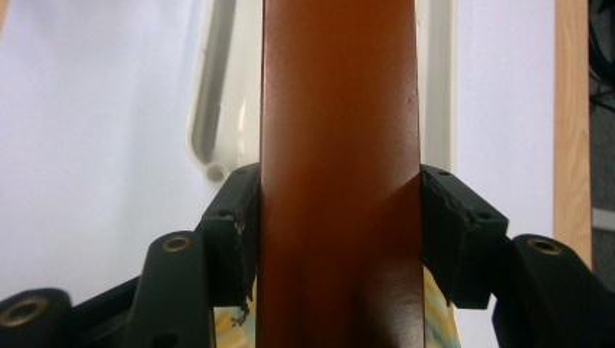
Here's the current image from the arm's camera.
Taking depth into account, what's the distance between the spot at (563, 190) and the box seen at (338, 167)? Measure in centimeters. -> 38.9 centimeters
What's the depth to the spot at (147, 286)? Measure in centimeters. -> 5.3 centimeters
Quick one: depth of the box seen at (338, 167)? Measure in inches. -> 3.2 inches
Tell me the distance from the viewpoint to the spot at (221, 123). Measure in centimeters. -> 25.0 centimeters
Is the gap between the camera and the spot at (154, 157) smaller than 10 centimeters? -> no
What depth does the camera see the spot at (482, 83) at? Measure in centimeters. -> 31.8 centimeters
